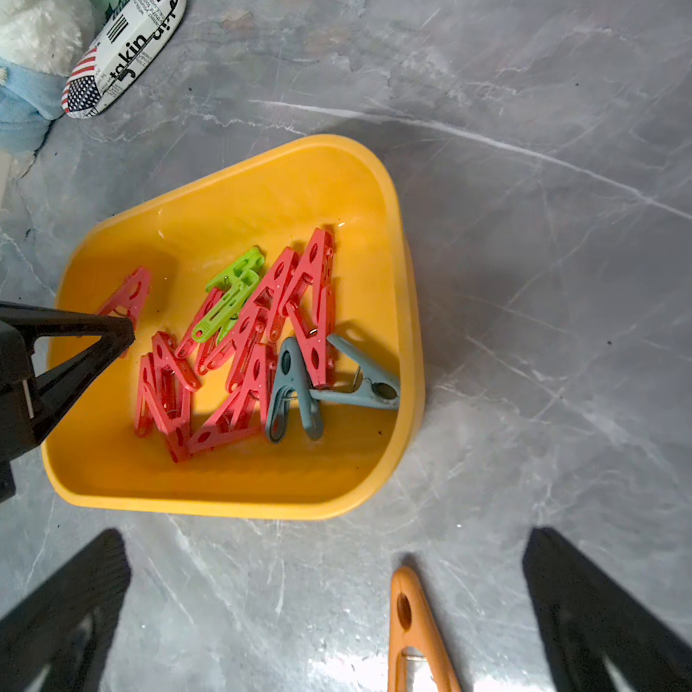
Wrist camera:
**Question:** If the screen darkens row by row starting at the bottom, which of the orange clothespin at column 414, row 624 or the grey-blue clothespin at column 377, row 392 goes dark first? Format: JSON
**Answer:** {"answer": "the orange clothespin"}

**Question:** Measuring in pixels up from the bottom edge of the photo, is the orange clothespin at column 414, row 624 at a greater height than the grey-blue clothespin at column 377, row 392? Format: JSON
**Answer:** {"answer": "no"}

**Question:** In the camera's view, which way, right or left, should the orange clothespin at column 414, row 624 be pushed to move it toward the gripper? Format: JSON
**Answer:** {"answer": "left"}

